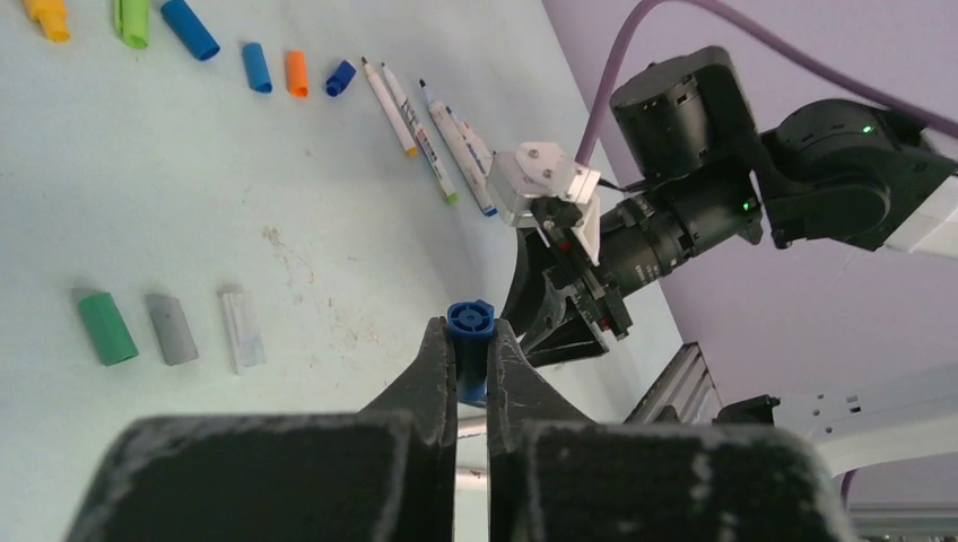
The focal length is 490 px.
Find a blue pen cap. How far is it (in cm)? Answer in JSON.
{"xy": [337, 81], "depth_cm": 35.3}
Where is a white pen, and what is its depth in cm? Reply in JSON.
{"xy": [377, 85], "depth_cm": 39.3}
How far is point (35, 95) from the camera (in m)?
0.218
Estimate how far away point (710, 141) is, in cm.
27.6
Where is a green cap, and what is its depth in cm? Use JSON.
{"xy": [107, 332], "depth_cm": 20.3}
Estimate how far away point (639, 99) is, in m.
0.265
